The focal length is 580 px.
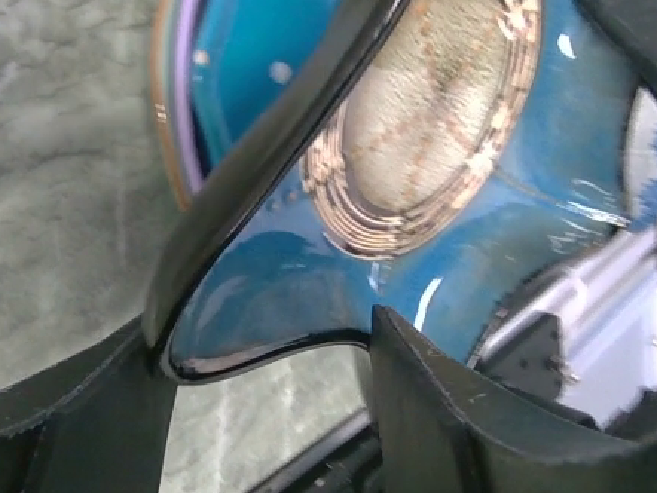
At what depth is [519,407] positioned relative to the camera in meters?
0.085

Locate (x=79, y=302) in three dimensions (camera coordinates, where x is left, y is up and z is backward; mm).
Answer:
(87, -20, -199)

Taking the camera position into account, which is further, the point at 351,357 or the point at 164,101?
the point at 351,357

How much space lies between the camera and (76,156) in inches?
7.58

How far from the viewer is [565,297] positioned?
17.06 inches

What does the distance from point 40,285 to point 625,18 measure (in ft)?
0.686

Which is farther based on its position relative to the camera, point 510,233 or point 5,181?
point 510,233

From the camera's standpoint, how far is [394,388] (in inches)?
4.42

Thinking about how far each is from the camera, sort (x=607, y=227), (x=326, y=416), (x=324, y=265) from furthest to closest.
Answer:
(x=326, y=416), (x=607, y=227), (x=324, y=265)

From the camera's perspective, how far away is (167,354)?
0.116m

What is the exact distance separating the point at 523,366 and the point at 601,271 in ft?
0.426

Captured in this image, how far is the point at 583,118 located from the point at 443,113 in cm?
6.4

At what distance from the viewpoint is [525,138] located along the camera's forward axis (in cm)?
20.8

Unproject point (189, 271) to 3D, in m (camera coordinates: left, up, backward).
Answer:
(0.025, -0.004, -0.103)

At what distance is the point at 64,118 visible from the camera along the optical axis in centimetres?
18.8

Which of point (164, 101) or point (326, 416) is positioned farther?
point (326, 416)

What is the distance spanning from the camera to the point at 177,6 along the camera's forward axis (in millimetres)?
174

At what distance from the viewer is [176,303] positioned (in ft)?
0.349

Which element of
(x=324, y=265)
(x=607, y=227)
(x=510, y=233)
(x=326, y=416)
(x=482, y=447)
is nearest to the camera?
(x=482, y=447)

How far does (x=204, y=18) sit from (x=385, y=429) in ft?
0.418

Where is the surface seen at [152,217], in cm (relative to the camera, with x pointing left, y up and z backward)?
(6.6, 1.1, -21.3)

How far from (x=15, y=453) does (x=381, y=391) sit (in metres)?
0.082

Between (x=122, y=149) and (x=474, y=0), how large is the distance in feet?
0.411
